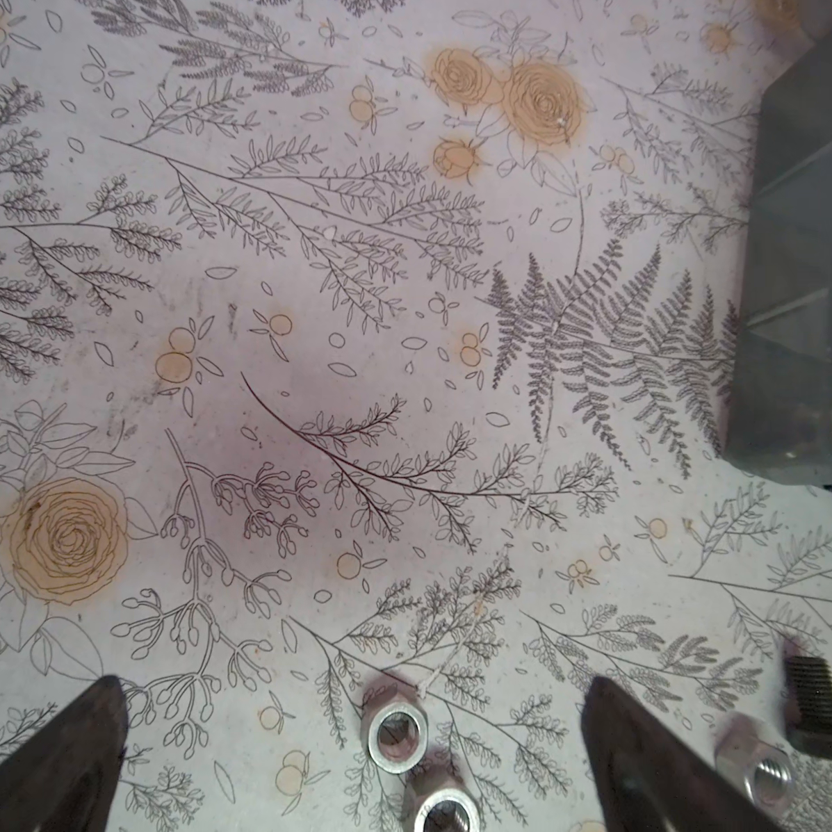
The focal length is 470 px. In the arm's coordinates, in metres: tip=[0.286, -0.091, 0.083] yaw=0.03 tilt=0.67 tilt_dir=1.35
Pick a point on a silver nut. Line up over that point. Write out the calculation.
Silver nut: pixel (397, 732)
Going straight down, the gripper lands at: (311, 625)
Offset right in the picture ≈ 0.031 m
Offset up in the picture ≈ -0.036 m
Picture right, in the arm's axes = (cos(yaw), sin(yaw)) = (cos(0.03), sin(0.03)) = (1.000, 0.030)
Picture up, in the arm's axes = (-sin(yaw), cos(yaw)) = (-0.030, 1.000)
Move = offset right * picture right + offset up * picture up = 0.031 * (1.000, 0.030) + (-0.036) * (-0.030, 1.000) = (0.032, -0.035) m
Target = tip + move = (0.286, -0.091) + (0.032, -0.035) = (0.318, -0.126) m
Distance to move = sqrt(0.032^2 + (-0.035)^2) = 0.047 m
Lined up to begin with (within 0.02 m)? 0.047 >= 0.02, so no
